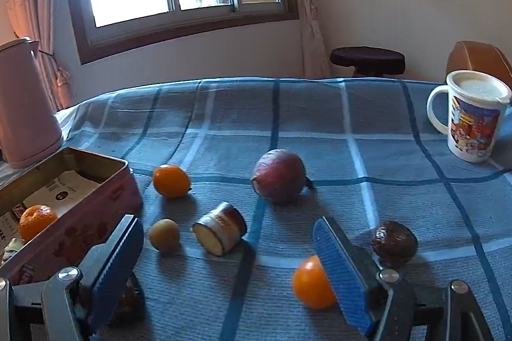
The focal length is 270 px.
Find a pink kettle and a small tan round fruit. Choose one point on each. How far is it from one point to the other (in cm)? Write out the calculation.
Pink kettle: pixel (17, 104), depth ≈ 38.2 cm
Small tan round fruit: pixel (163, 233), depth ≈ 21.1 cm
Offset across the image ≈ 36.5 cm
Depth offset = 38.2 - 21.1 = 17.1 cm
Distance = √(offset across the image² + depth offset²) = √(36.5² + 17.1²) = 40.3 cm
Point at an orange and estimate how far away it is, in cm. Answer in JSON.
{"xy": [311, 283], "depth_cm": 14.6}
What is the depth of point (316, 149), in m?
0.332
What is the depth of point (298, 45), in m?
2.261
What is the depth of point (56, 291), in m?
0.060
